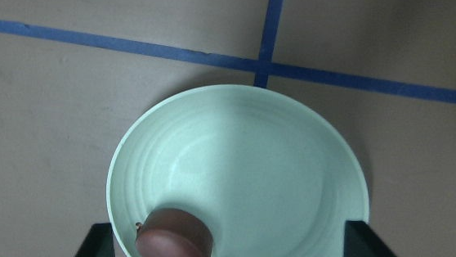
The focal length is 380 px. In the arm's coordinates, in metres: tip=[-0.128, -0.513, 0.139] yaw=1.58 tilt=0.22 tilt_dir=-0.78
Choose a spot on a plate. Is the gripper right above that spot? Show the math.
Plate: pixel (240, 156)
Spot straight below the gripper: (240, 123)
Error right in the image ≈ 0.001 m
Error up in the image ≈ -0.029 m
Image right, in the arm's axes = (cos(yaw), sin(yaw)) = (cos(1.58), sin(1.58)) = (-0.009, 1.000)
Image up, in the arm's axes = (-sin(yaw), cos(yaw)) = (-1.000, -0.009)
Move = error right · image right + error up · image up = 0.001 · (-0.009, 1.000) + (-0.029) · (-1.000, -0.009) = (0.029, 0.001) m
New position = tip + move = (-0.128, -0.513) + (0.029, 0.001) = (-0.099, -0.512) m
Length of the move = √(0.029² + 0.001²) = 0.029 m
Lined up (within 0.02 m)? 0.029 ≥ 0.02, so no
